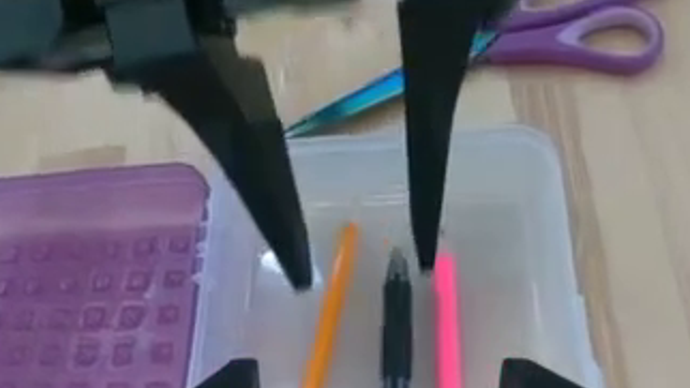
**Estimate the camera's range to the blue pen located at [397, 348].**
25.3 cm

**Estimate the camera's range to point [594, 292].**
26.1 cm

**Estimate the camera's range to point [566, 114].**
30.9 cm

